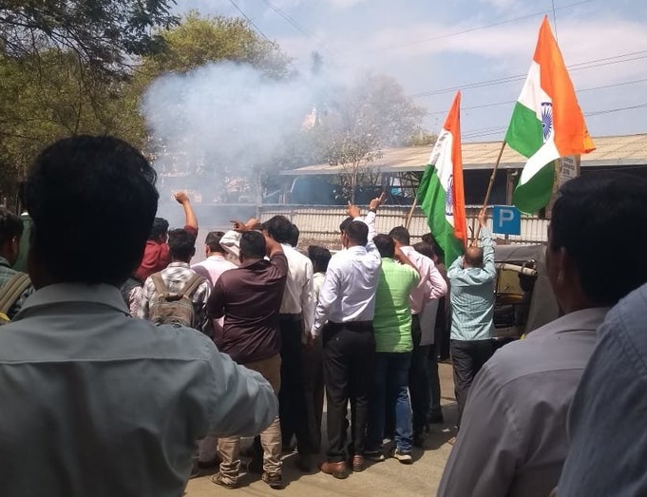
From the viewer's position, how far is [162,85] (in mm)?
19582

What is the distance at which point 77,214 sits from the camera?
5.15 ft

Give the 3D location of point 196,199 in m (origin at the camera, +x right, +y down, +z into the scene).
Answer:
(-5.24, -2.03, 29.32)

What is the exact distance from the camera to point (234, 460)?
5392mm

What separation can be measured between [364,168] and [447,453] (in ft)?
59.4

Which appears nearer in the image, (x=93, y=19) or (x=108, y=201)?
(x=108, y=201)

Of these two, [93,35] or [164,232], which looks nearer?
[164,232]

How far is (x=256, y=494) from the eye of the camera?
5.32 m

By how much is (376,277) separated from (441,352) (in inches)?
109

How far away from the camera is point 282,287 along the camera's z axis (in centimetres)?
546

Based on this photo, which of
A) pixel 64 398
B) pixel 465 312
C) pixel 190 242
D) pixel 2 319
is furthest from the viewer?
pixel 465 312

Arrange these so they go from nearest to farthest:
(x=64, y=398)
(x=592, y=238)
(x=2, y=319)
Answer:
1. (x=64, y=398)
2. (x=592, y=238)
3. (x=2, y=319)

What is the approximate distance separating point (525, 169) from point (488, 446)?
178 inches

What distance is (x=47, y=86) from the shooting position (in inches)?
607

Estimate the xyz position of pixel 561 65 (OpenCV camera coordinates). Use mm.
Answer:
(2070, -1598, 6186)

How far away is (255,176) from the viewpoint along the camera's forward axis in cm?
2670

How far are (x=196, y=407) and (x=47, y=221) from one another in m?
0.53

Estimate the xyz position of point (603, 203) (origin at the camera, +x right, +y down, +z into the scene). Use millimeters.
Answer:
(673, -107, 1703)

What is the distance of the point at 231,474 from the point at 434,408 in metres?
2.76

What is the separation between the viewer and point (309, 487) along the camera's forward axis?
5.52 m

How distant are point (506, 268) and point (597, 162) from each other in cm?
1029

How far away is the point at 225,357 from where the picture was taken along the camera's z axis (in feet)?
5.52

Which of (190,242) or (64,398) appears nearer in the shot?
(64,398)
